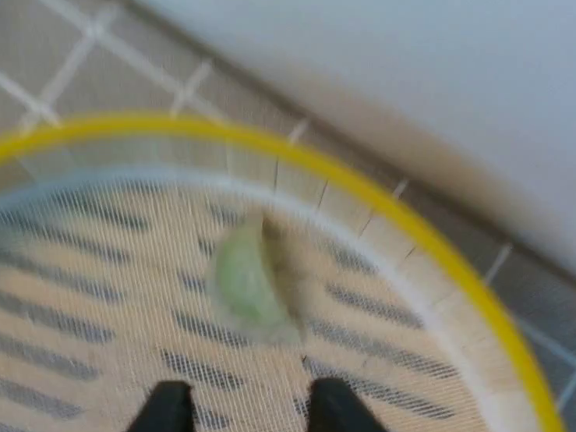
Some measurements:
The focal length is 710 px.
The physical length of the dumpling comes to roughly 0.044m.
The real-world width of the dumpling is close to 0.024m.
